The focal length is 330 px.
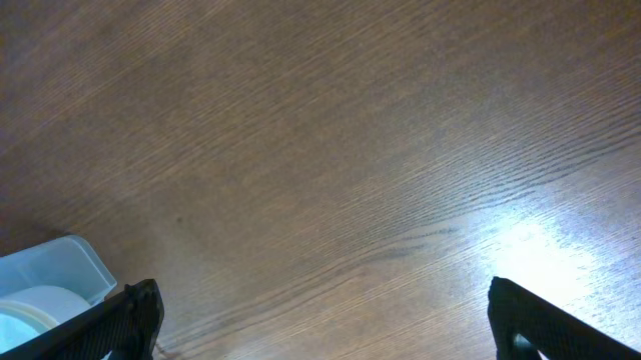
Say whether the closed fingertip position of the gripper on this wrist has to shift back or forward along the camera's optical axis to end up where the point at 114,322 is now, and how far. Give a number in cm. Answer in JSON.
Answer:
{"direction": "back", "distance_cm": 1.8}

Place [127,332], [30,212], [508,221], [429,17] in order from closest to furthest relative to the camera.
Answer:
[127,332], [429,17], [508,221], [30,212]

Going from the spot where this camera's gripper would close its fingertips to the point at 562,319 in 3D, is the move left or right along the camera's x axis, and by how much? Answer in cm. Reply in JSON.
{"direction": "right", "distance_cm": 5.1}

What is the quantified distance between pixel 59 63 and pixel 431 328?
1.421 feet

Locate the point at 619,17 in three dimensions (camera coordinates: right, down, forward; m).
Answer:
(0.241, -0.129, 0.258)

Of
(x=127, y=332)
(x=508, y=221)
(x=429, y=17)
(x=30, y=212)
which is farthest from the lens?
(x=30, y=212)

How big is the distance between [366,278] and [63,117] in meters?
0.326

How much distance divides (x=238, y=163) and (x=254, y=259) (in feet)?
0.315

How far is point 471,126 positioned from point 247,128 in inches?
7.76

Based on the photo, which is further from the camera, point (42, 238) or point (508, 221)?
point (42, 238)

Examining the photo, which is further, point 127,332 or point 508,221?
point 508,221

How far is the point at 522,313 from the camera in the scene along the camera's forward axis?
7.6 cm

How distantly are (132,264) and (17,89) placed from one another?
7.71 inches

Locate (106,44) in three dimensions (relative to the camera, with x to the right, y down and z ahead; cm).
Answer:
(-18.8, -12.0, 28.7)

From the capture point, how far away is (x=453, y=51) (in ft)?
0.888

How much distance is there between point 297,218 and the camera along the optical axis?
30.8 centimetres

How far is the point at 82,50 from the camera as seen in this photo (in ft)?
0.950

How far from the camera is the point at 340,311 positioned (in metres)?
0.325

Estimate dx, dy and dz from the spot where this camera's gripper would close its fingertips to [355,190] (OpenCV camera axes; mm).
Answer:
(35, -24, 205)

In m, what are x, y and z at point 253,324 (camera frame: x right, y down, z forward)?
(-0.066, 0.151, 0.335)

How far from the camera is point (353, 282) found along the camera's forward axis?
31.8 centimetres

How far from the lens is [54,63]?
0.962 ft

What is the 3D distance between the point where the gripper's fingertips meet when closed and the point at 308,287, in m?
0.239

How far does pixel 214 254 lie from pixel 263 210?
0.069 metres

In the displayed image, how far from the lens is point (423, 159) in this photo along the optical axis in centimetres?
29.0

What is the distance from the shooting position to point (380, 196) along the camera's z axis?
0.982ft
